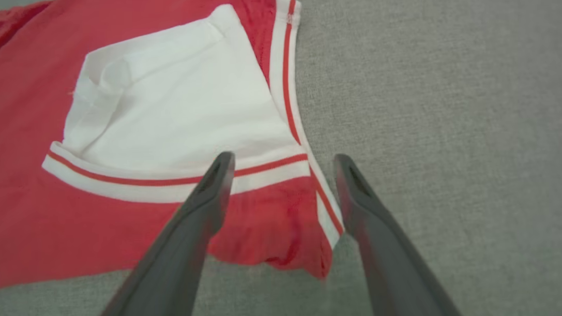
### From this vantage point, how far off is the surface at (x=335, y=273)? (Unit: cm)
13.2 centimetres.

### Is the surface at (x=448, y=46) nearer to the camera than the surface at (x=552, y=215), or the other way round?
The surface at (x=552, y=215).

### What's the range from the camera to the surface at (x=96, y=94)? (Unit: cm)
15.1 centimetres.

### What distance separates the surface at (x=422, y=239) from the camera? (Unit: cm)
13.0 centimetres.

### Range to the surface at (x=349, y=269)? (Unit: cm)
13.2 centimetres.

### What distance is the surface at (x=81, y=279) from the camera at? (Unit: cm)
14.8 centimetres.

